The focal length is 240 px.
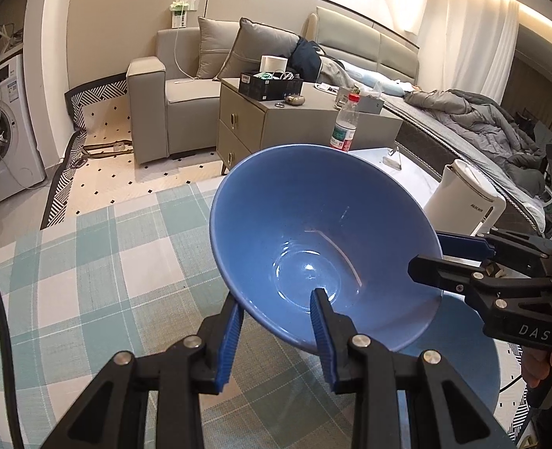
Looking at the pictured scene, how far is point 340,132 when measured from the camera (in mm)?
676

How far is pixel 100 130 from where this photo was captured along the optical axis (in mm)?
1405

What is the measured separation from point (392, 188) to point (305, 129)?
58.6cm

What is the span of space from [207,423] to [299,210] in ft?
0.737

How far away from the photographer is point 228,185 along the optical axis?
154 mm

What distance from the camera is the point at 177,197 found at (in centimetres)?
37.3

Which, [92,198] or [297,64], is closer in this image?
[92,198]

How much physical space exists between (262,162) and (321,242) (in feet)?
0.308

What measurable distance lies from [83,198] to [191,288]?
3.718 ft

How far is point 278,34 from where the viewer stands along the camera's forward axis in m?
1.124

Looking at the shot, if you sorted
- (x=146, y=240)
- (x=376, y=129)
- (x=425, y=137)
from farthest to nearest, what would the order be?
1. (x=425, y=137)
2. (x=376, y=129)
3. (x=146, y=240)

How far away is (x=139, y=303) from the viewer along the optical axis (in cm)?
23.7

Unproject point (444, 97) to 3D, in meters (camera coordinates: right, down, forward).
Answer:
(1.401, -1.078, 1.439)

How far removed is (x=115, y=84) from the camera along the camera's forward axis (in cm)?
125.0

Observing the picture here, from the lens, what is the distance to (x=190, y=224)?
1.107ft

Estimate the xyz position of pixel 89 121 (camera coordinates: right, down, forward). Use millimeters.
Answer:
(-1427, -803, 1298)

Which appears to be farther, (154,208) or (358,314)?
(154,208)

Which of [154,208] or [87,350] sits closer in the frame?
[87,350]

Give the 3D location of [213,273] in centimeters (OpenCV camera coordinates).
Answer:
(-7.8, 6.1, 28.7)

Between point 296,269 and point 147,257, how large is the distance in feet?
0.663

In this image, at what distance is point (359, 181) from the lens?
0.690 ft

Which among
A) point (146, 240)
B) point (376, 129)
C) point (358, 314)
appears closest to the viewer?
point (358, 314)

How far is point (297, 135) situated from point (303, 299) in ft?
2.086
